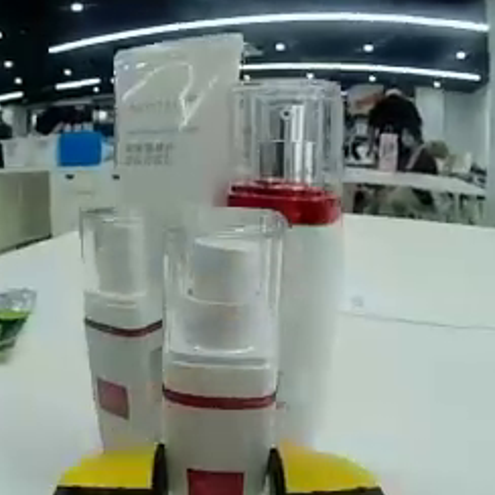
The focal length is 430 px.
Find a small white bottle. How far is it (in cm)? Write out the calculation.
Location: (226, 250)
Edge pixels: (164, 392), (275, 398)
Apparent size = sqrt((275 - 164)^2 + (398 - 392)^2) = 111 px
Physical size: about 2.7 cm
Distance = focal length * physical size / apparent size = 430 * 2.7 / 111 = 10.5 cm
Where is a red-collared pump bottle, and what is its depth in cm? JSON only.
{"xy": [289, 118], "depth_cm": 13.9}
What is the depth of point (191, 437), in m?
0.10
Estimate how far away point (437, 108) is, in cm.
428.2
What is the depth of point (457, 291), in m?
0.45
